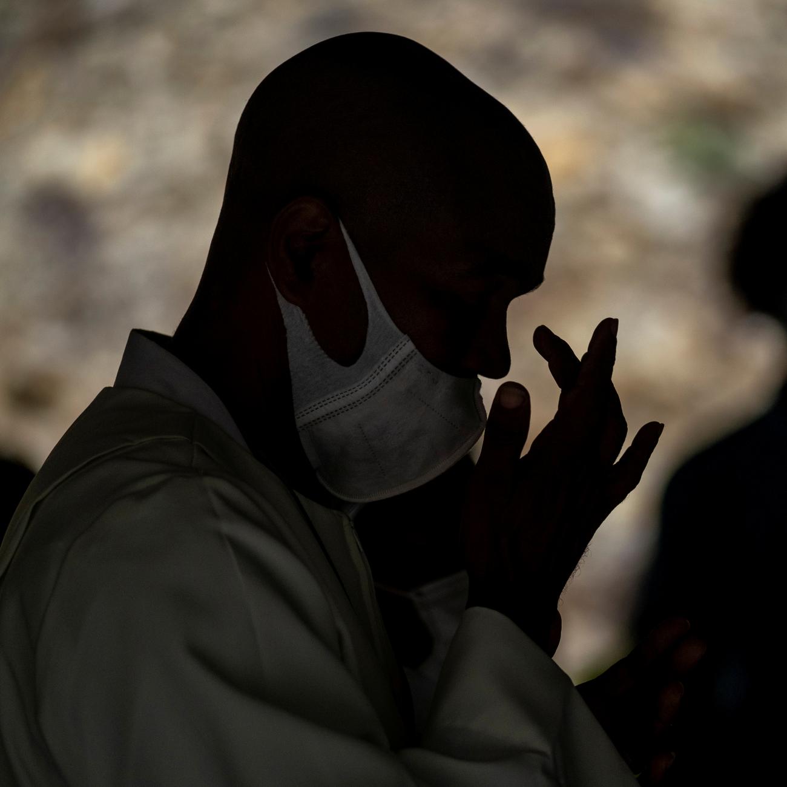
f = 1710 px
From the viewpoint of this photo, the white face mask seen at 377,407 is 40.5 inches away.
